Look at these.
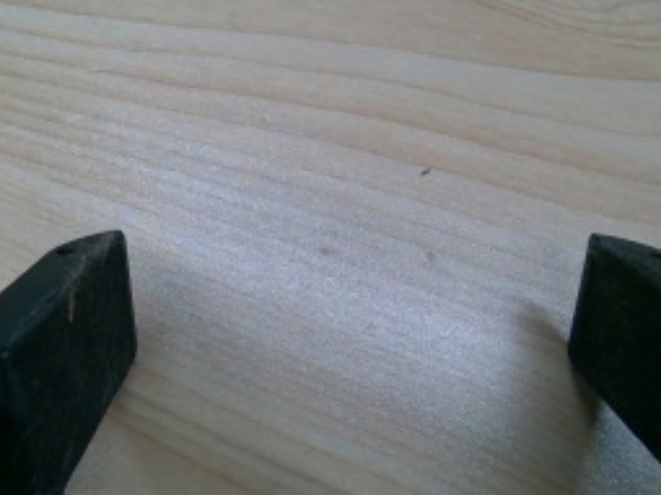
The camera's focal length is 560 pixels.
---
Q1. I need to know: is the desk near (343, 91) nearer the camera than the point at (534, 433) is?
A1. no

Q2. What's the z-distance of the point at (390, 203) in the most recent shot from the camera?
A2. approx. 118 mm

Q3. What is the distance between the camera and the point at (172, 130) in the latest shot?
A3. approx. 123 mm

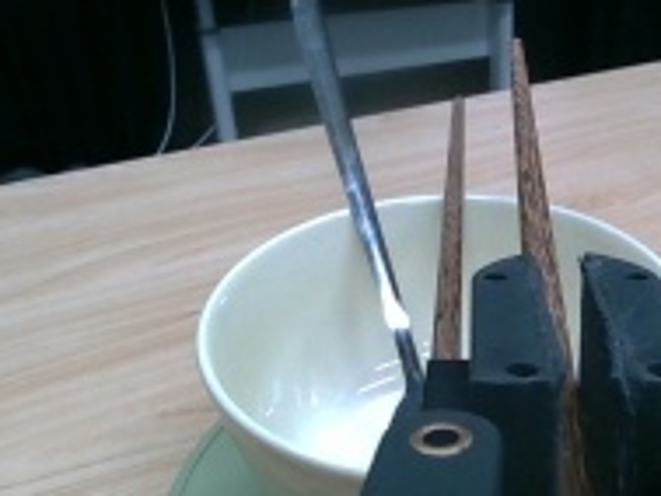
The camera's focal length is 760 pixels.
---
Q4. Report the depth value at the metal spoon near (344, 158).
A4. approx. 238 mm

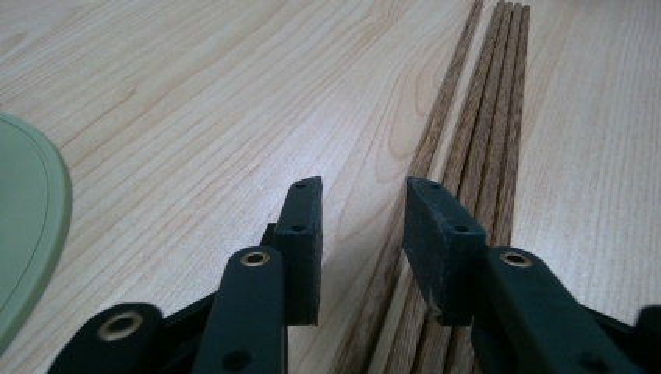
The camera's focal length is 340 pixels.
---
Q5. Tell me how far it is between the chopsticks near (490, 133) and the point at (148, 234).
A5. approx. 147 mm

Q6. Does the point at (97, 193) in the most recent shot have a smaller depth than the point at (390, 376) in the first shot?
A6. no

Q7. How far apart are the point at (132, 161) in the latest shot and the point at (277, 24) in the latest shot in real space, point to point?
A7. approx. 117 mm

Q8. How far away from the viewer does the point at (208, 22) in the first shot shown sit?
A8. approx. 138 mm

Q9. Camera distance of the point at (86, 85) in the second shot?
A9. approx. 1725 mm

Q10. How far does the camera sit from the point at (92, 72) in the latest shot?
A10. approx. 173 mm

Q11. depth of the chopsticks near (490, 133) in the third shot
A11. approx. 151 mm

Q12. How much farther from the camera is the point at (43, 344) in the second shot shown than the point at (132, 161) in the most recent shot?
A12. 172 mm

